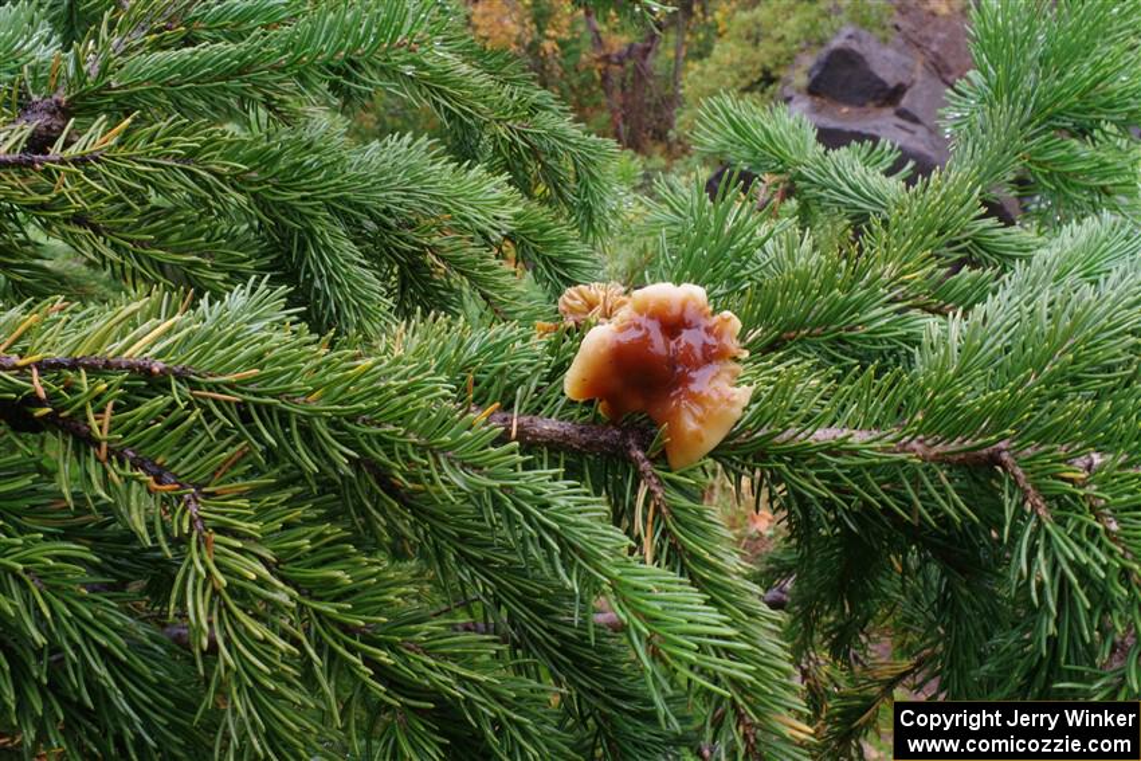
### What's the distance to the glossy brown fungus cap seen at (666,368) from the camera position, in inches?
Around 16.2 inches.

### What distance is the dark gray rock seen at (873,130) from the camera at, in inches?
The depth is 123.8 inches.

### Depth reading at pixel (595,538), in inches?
That's 14.7 inches.

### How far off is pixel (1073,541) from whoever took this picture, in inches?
The camera is 15.5 inches from pixel (1073,541).

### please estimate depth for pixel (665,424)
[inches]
Somewhere near 15.9 inches.

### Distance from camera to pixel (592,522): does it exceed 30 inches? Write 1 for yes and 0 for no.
0

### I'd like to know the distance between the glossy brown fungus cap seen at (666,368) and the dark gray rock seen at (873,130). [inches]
About 114.7 inches apart.

